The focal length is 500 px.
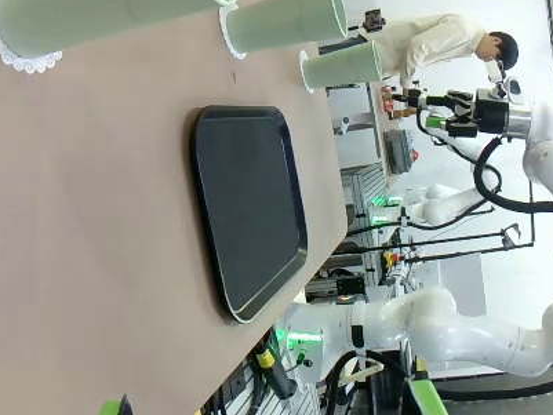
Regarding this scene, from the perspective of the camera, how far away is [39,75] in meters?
0.334

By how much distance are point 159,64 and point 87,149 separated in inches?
6.87

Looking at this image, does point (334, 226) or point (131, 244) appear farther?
point (334, 226)

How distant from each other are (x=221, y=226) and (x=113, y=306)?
23.6 centimetres

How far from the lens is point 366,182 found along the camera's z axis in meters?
2.638

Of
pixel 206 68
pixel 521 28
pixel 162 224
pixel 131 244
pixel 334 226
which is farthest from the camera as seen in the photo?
pixel 521 28

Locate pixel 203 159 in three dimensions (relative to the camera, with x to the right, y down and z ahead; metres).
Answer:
(-0.085, -0.057, 0.580)

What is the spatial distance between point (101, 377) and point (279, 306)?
0.446 m

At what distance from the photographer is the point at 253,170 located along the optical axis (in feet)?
2.458

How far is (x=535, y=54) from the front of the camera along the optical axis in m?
3.138

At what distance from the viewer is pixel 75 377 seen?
32.7 centimetres

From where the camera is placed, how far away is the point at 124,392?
0.380 meters

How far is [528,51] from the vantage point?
3.150 meters

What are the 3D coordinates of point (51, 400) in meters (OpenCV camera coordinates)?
(-0.153, 0.130, 0.300)

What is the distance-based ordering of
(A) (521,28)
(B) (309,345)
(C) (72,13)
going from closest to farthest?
1. (C) (72,13)
2. (B) (309,345)
3. (A) (521,28)

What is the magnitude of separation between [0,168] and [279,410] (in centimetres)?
91.8

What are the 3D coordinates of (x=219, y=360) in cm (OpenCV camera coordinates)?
(-6.5, 17.6, 55.7)

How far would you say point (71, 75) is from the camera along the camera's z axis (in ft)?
1.216

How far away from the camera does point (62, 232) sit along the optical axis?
34.2cm

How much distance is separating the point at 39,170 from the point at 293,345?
81.9 cm

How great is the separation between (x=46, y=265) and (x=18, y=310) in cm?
4.3
